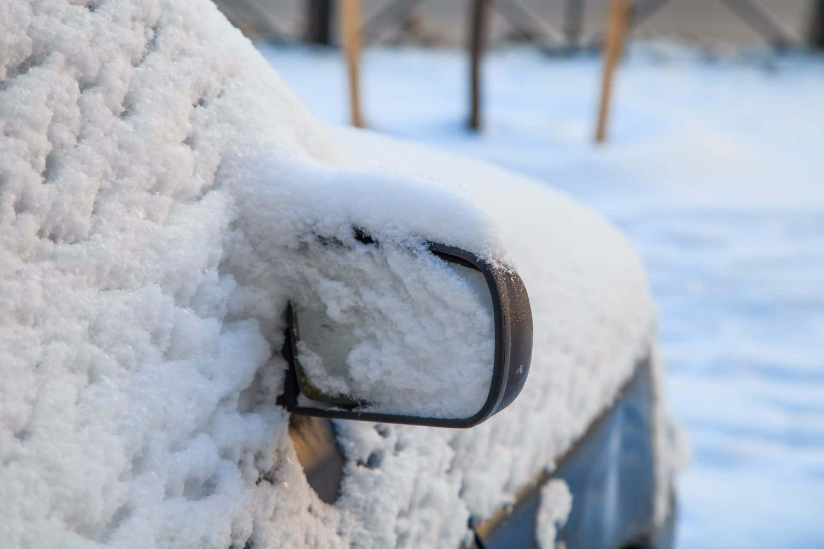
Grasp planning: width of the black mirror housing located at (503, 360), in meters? Around 0.212m across.
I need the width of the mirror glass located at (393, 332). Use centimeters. 17.2cm or so.
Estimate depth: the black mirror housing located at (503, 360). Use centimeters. It's 88.2cm away.
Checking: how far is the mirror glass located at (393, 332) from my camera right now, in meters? It's about 0.934m away.
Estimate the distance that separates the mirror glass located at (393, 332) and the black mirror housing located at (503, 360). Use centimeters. Approximately 10.4cm.
